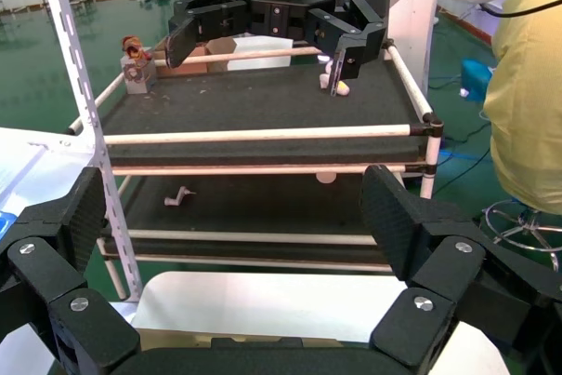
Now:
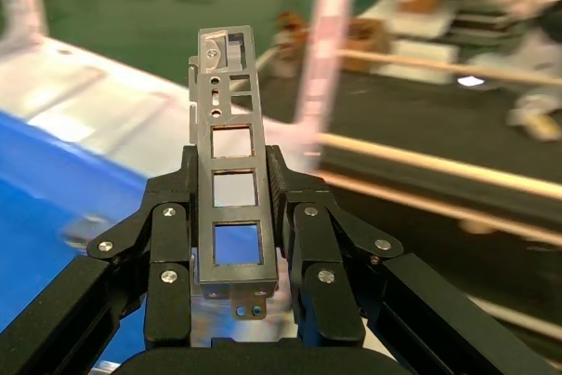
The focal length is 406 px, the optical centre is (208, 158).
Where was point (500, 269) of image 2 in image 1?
[345, 206]
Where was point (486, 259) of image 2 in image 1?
[334, 201]
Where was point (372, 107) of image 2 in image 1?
[214, 101]
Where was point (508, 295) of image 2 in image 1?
[351, 224]
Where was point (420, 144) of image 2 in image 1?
[249, 122]
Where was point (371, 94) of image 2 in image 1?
[213, 90]
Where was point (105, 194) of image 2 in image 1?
out of view
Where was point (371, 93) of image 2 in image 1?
[213, 89]
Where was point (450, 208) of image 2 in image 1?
[272, 167]
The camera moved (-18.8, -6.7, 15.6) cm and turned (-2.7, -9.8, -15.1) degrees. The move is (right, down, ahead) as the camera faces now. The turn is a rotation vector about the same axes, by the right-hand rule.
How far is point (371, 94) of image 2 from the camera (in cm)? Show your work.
In image 1: (213, 90)
Lens distortion: small
Without the rotation = (213, 90) rotated by (2.7, 9.8, 15.1) degrees = (304, 82)
Disparity in x = 304 - 371 = -67 px
Pixels from centre = 304 - 208 = 96 px
Depth = (focal length * move right - pixels from centre * move ahead) / disparity = (406 * (-18.8) - 96 * 15.6) / (-67) = (-7632.8 - 1497.6) / (-67) = -9130.4 / (-67) = 136.3 cm
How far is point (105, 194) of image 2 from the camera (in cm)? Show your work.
In image 1: out of view, so can't triangulate
Depth by eye ~ 36.3 cm
